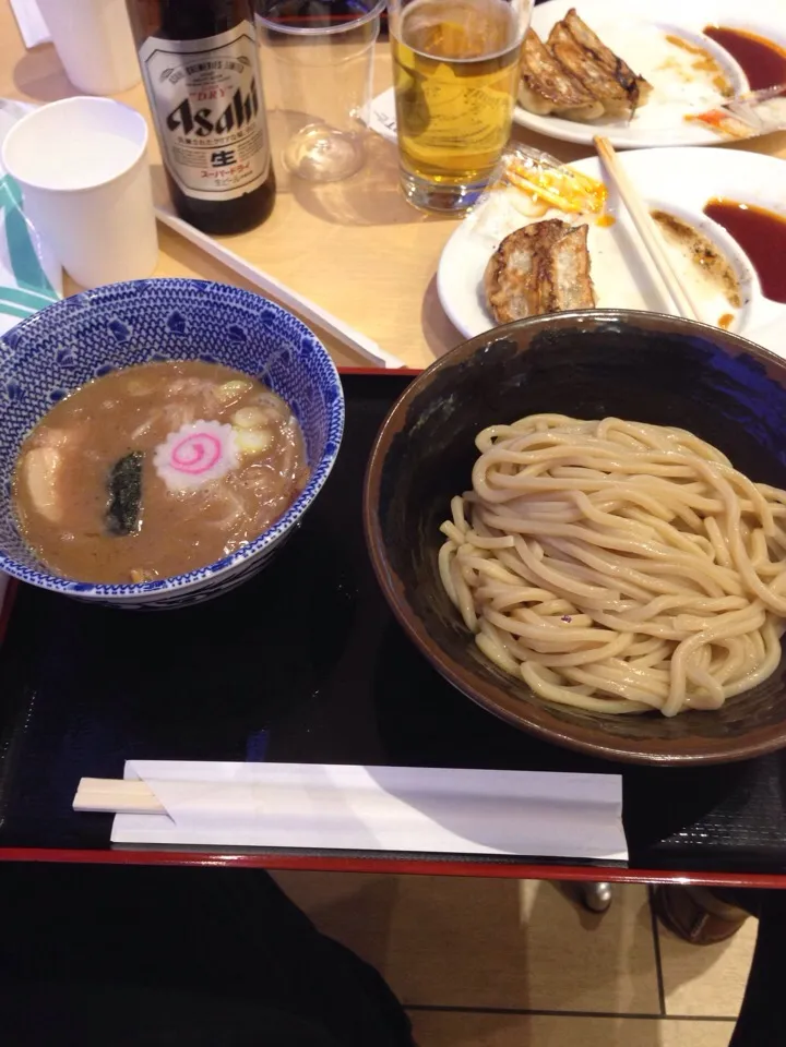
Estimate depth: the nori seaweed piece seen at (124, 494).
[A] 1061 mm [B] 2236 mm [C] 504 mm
C
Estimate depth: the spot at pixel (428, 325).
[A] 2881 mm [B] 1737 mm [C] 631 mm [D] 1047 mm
C
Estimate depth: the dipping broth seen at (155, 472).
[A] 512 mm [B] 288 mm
A
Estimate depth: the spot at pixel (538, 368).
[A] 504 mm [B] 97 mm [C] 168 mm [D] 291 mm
A
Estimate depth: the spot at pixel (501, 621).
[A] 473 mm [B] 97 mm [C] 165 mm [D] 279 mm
A
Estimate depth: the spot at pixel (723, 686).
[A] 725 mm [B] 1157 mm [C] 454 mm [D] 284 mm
C
